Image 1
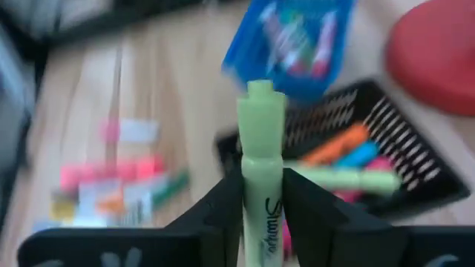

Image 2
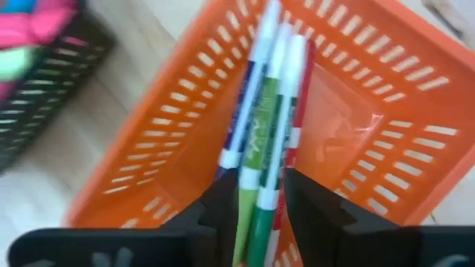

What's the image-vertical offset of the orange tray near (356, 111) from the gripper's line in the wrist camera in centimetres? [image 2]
up by 1.9 cm
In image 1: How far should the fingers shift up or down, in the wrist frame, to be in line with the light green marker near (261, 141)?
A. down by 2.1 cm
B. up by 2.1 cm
B.
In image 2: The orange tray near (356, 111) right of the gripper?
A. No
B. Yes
B.
